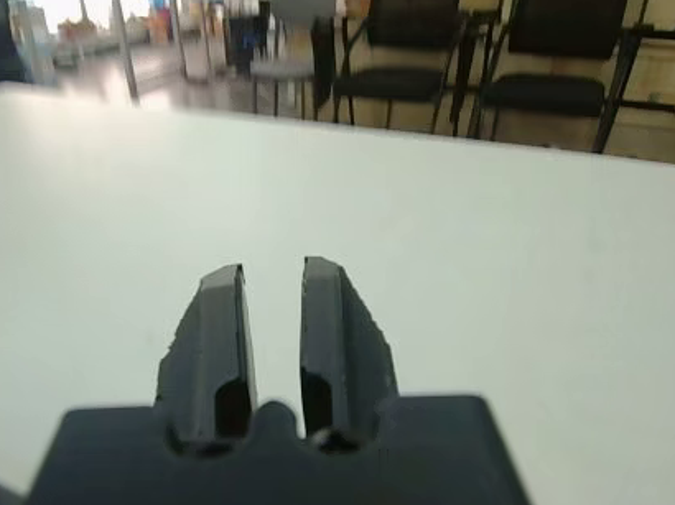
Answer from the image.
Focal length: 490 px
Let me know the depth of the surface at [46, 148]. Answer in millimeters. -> 607 millimeters
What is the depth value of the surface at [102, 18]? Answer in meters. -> 4.214 meters
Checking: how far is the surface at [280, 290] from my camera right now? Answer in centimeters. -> 33.4 centimeters
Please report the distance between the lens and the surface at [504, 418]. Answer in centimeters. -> 24.2 centimeters
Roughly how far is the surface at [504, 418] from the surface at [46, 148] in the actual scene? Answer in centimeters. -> 62.2 centimeters
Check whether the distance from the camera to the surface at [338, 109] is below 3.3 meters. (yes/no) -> Yes
